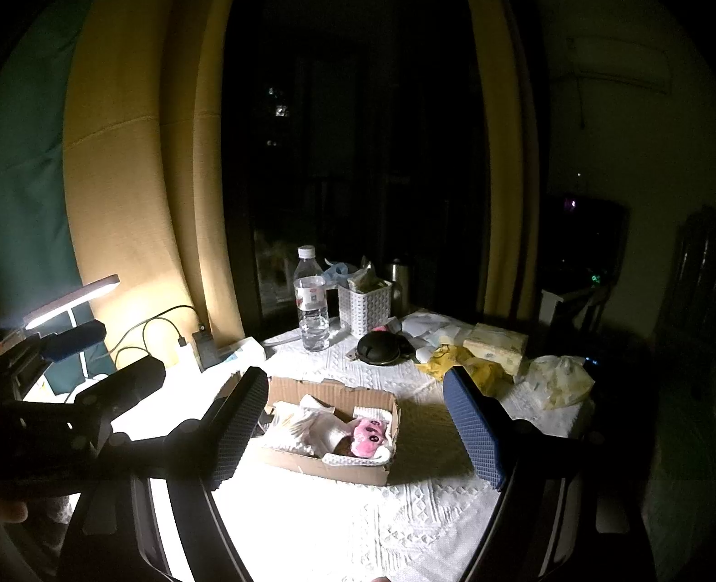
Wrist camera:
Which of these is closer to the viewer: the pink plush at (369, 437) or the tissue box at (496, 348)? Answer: the pink plush
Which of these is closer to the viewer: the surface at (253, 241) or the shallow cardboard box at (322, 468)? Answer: the shallow cardboard box at (322, 468)
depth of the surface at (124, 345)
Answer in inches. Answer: approx. 15.9 inches
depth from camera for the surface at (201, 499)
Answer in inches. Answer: approx. 1.8 inches
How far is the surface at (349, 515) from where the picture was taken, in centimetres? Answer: approx. 25.8 centimetres
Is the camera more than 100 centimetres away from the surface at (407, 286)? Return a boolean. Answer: false
